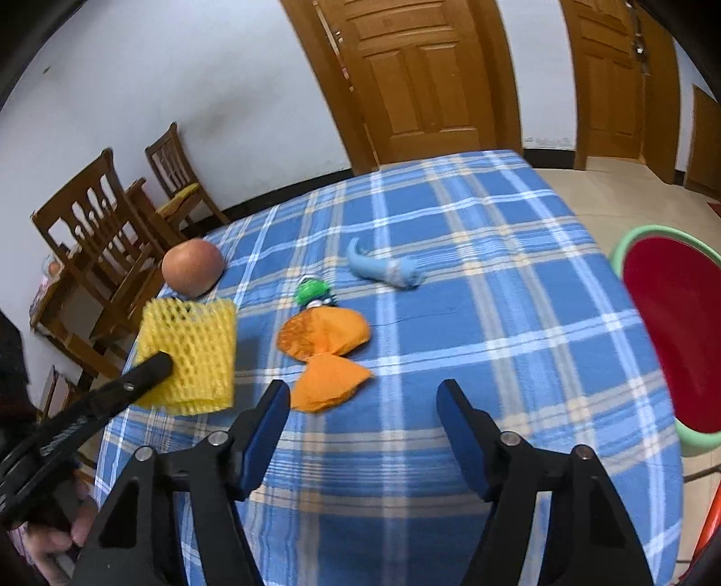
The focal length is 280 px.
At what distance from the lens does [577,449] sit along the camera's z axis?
0.060 m

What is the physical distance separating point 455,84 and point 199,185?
1686 mm

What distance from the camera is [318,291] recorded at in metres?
0.208

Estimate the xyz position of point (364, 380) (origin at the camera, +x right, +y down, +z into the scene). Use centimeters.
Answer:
(0.2, 3.8, 15.7)

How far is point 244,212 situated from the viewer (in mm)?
1785

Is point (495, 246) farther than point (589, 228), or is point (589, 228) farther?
point (589, 228)

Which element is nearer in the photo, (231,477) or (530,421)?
(231,477)

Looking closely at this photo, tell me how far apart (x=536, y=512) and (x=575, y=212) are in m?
1.325

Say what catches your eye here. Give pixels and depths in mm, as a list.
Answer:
- light blue tube (383,270): 195 mm
- orange wrapper (325,352): 167 mm
- table (495,342): 152 mm

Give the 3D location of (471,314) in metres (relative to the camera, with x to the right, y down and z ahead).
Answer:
(0.071, 0.001, 0.168)

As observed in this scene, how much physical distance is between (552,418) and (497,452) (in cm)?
7.4

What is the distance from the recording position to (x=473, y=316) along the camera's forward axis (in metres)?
0.167

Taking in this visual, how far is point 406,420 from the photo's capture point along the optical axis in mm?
143

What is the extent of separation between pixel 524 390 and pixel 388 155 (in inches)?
70.06

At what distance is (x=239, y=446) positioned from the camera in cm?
7.3

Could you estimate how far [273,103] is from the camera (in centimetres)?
112.9

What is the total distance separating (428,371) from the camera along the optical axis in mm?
156

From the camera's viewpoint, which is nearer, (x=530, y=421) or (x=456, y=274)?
(x=530, y=421)
